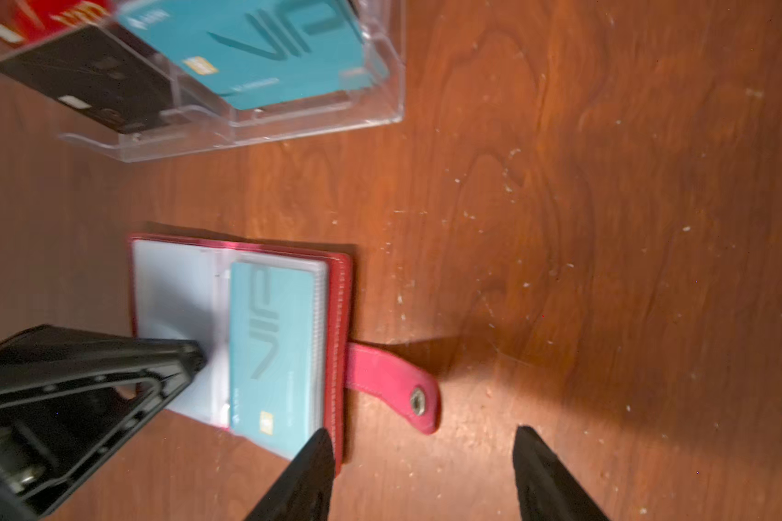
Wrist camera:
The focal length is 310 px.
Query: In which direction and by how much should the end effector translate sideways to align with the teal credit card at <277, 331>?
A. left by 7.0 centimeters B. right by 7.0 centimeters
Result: A
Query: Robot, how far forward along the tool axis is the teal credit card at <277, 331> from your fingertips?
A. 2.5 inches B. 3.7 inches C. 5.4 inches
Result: A
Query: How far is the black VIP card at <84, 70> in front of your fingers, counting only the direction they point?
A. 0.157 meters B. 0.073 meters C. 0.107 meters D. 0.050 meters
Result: C
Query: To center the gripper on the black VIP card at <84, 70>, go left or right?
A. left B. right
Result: A
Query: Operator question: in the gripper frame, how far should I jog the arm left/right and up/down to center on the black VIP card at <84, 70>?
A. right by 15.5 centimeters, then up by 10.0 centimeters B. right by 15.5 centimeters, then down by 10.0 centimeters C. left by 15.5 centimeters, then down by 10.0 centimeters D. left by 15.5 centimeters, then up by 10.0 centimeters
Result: D
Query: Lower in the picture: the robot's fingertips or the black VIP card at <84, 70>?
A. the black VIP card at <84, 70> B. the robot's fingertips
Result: B
